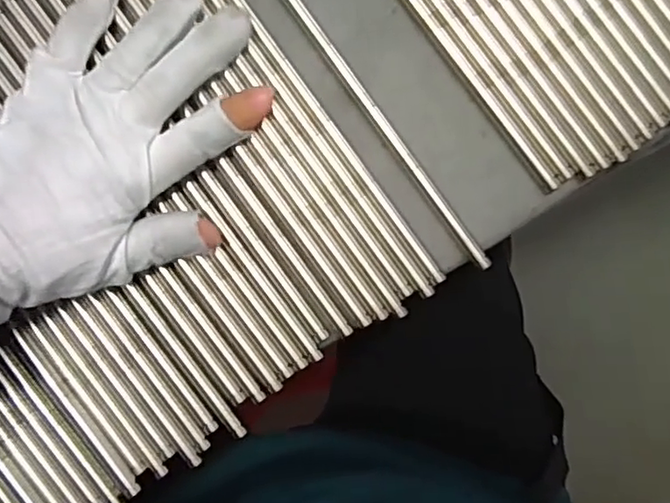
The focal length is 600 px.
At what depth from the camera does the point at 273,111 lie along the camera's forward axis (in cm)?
27.4

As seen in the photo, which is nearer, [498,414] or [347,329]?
[347,329]

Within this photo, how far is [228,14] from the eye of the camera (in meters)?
0.27

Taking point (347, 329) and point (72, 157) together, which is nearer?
point (72, 157)

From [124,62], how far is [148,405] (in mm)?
158

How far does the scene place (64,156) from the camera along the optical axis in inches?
9.56

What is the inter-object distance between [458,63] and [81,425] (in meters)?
0.24

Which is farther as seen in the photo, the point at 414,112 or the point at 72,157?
the point at 414,112

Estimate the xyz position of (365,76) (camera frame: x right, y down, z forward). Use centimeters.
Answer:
(1.4, -8.1, 27.7)

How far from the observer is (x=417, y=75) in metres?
0.28

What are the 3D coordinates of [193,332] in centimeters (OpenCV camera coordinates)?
(-6.7, 3.8, 28.0)

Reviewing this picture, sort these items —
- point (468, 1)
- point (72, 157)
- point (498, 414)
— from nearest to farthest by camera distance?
point (72, 157) < point (468, 1) < point (498, 414)

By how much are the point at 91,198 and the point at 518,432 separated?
0.34 metres

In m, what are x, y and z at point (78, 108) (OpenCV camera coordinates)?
(-0.109, -0.061, 0.250)

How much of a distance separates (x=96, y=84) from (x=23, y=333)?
4.75 inches

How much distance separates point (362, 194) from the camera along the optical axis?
0.903 feet

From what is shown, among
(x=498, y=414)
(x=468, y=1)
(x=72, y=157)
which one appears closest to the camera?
(x=72, y=157)

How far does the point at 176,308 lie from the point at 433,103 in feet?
0.50

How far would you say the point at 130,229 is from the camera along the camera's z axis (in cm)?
25.8

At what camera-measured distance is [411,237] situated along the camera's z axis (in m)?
0.28

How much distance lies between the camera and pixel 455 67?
0.901ft

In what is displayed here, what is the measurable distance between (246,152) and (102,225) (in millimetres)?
72

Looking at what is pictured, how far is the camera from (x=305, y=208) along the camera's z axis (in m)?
0.28
